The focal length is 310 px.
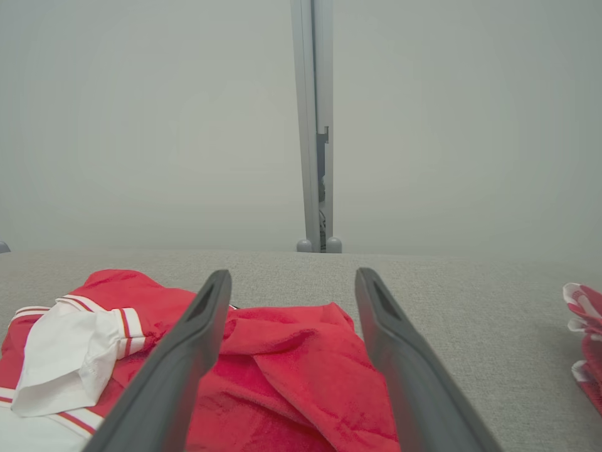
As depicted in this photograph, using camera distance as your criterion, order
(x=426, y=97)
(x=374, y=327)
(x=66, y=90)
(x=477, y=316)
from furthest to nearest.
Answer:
(x=66, y=90)
(x=426, y=97)
(x=477, y=316)
(x=374, y=327)

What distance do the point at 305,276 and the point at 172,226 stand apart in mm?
546

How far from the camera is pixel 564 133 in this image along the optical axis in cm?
61.1

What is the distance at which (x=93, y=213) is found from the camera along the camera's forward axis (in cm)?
83.2

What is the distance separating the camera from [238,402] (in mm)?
190

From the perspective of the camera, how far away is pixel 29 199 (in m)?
0.84

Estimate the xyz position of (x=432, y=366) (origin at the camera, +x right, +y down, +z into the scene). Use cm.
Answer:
(2.9, 3.1, 6.7)

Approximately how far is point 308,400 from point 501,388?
17.6 centimetres

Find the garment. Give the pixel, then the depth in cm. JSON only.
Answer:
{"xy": [290, 370], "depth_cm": 19.0}

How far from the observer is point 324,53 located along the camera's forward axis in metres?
0.62

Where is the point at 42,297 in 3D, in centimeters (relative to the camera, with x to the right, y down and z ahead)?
(-34.4, 9.4, 38.5)

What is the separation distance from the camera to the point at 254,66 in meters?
0.63

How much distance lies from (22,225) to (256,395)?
1.08 meters

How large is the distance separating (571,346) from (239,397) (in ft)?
0.99

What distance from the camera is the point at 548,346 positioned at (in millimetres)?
278

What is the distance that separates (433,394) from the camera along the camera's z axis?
0.06 meters

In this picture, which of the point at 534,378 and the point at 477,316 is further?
the point at 477,316

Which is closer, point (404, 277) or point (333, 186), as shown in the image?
point (404, 277)
